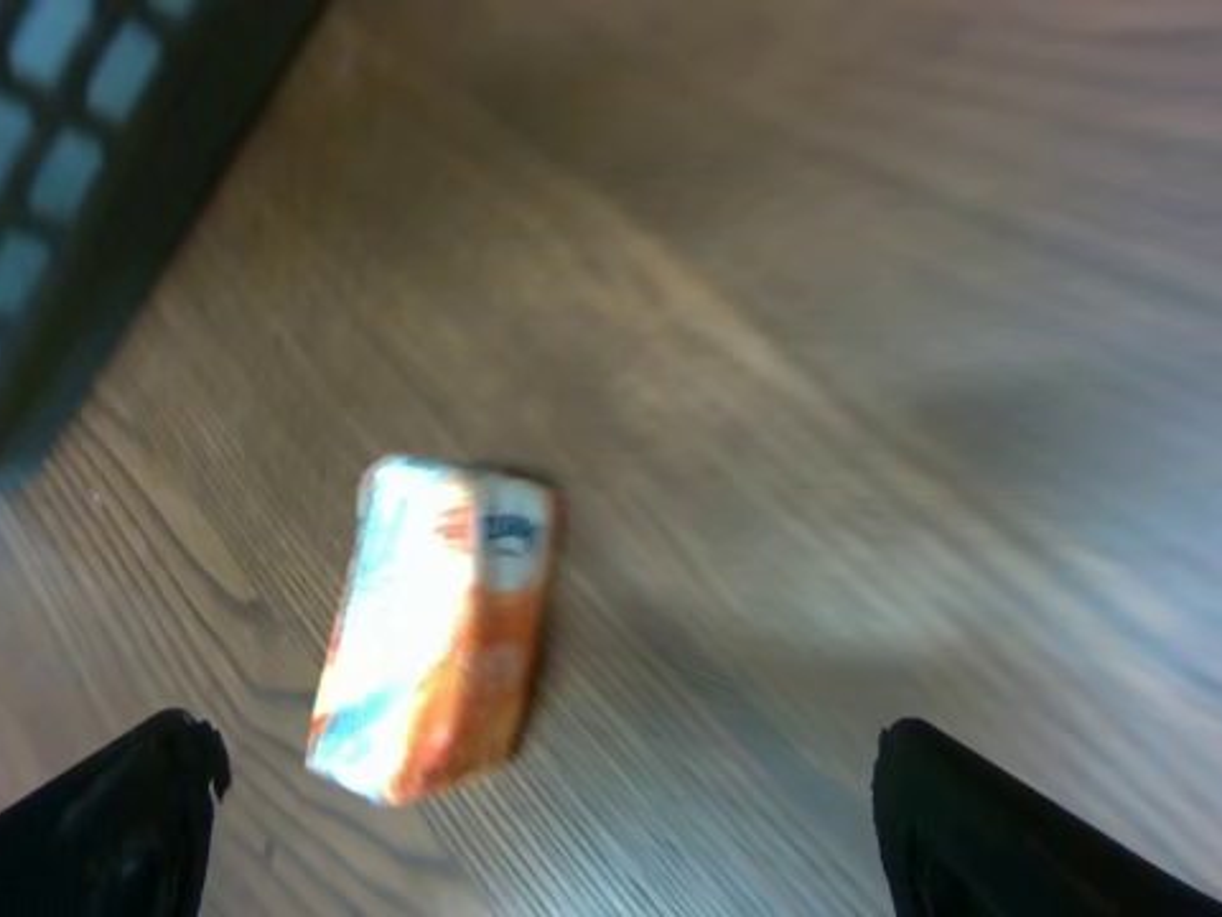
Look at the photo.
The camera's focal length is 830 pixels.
narrower than 3.6 cm, the orange packet seen at x=431, y=653?
Nope

How long is the orange packet seen at x=431, y=653 please in centimeters? Leave out the unit.
7.4

Guess how far the orange packet seen at x=431, y=653 is from the lens. Answer in centimeters. Leave out the unit.
17.7

